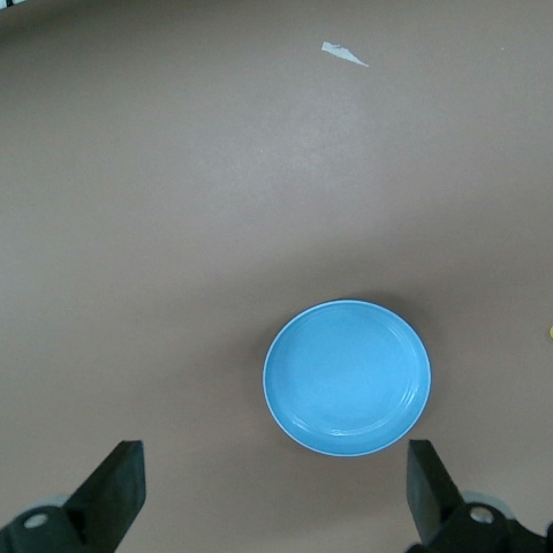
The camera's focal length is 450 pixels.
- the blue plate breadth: 0.196 m
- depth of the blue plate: 0.541 m
